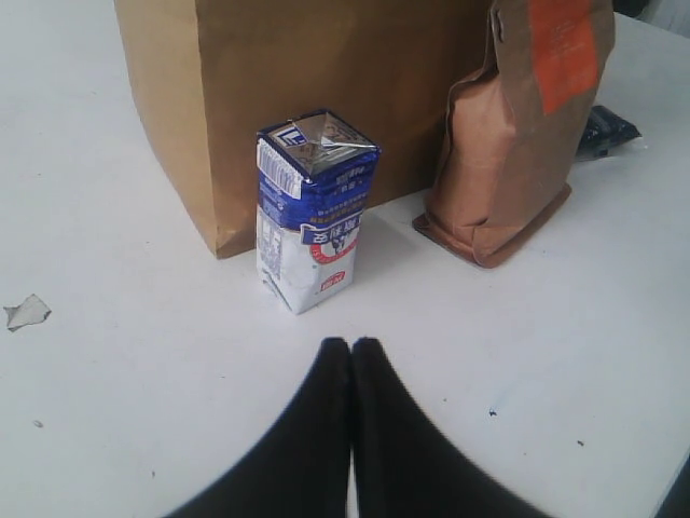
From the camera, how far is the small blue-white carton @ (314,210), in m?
Roughly 0.246 m
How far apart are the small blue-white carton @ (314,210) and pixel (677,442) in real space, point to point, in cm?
Roughly 20.9 cm
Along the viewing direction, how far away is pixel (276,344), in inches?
Roughly 11.3 in
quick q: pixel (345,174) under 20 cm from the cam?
No
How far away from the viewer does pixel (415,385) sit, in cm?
Roughly 27.3 cm
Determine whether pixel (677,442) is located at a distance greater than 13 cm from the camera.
Yes
